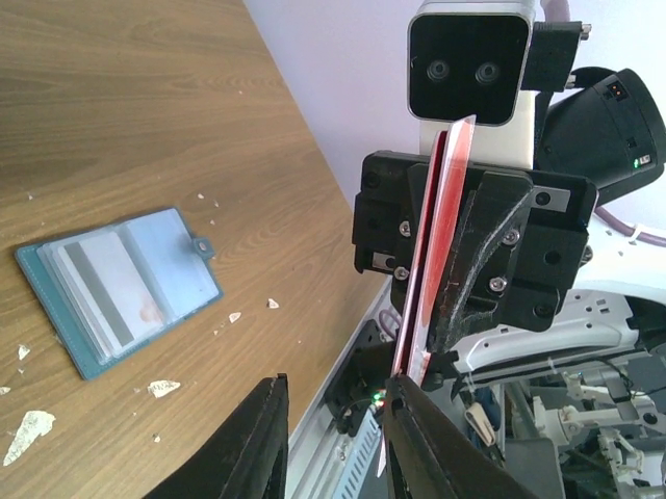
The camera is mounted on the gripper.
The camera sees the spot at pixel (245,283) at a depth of 18in.
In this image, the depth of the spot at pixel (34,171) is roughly 12in.
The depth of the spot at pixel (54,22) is 15in.
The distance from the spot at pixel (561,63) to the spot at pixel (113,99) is 16in.
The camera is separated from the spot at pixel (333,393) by 20in.
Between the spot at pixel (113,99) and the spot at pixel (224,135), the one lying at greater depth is the spot at pixel (224,135).
